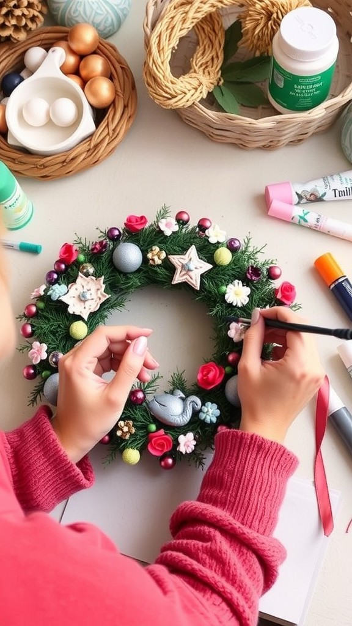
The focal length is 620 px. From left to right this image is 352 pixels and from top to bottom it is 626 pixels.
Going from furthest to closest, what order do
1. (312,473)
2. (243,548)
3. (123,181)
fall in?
(123,181) → (312,473) → (243,548)

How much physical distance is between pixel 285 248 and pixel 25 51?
1.41 feet

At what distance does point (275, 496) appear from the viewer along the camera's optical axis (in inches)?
24.0

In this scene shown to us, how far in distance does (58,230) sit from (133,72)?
24 cm

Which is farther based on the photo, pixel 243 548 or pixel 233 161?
pixel 233 161

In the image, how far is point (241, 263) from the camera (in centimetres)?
72

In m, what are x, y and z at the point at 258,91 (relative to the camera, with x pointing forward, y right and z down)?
(0.78, 0.10, -0.28)

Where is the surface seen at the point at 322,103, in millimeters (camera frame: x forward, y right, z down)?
(709, 168, -241)

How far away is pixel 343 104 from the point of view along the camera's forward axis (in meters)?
0.72

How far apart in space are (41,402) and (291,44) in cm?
49

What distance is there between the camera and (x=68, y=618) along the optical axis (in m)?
0.42

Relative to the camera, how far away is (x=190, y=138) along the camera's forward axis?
81cm

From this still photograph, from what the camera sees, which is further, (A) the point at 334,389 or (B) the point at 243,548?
(A) the point at 334,389

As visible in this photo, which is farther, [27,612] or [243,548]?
[243,548]

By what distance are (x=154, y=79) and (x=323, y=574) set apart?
1.89 feet

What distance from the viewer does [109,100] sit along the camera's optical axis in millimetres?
777

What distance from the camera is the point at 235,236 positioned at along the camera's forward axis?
0.77 metres

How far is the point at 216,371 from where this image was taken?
0.67 metres

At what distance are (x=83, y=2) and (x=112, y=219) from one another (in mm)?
287

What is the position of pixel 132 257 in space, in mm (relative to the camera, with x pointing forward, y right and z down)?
(713, -51, -64)

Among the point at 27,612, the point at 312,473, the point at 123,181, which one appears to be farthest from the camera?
the point at 123,181

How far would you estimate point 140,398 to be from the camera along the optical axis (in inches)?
26.6

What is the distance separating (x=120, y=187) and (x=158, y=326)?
0.20 m
